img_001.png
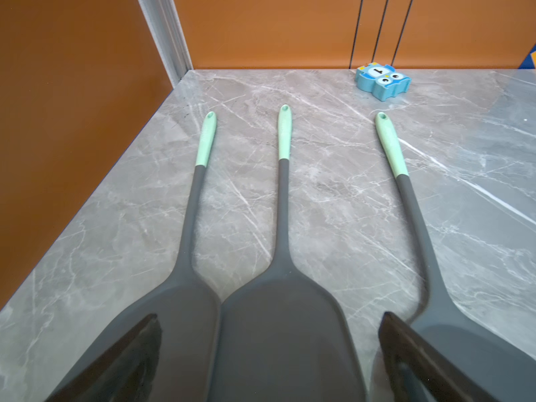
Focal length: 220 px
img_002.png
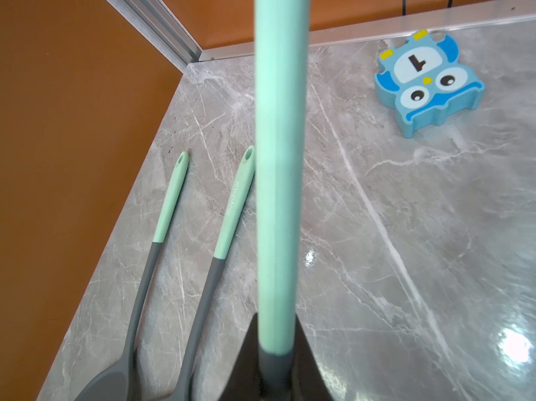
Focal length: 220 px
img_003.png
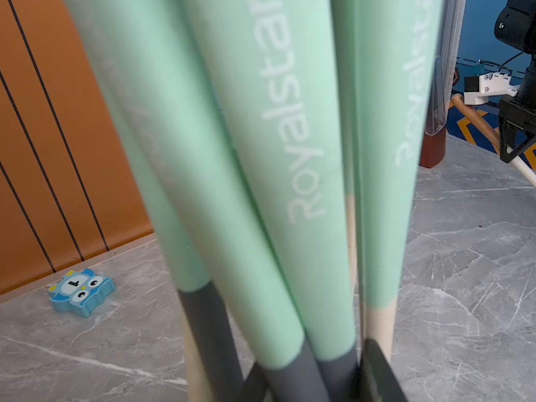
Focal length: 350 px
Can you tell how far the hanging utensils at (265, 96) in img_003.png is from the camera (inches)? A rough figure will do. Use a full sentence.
The depth of the hanging utensils at (265, 96) in img_003.png is 2 inches.

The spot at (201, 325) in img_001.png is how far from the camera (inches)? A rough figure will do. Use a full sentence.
The z-distance from the camera to the spot at (201, 325) in img_001.png is 6 inches.

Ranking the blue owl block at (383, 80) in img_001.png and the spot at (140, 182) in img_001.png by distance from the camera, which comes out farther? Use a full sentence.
From the camera's viewpoint, the farther of the blue owl block at (383, 80) in img_001.png and the spot at (140, 182) in img_001.png is the blue owl block at (383, 80) in img_001.png.

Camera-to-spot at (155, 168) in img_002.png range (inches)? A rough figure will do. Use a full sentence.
Measured from the camera, the spot at (155, 168) in img_002.png is 13 inches away.

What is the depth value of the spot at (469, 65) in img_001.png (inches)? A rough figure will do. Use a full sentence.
The z-distance from the camera to the spot at (469, 65) in img_001.png is 15 inches.

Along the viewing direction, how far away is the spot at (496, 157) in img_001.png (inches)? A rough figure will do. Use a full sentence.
Looking through the camera, the spot at (496, 157) in img_001.png is about 9 inches away.

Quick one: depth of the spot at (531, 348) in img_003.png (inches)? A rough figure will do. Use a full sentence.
The spot at (531, 348) in img_003.png sits 14 inches from the camera.

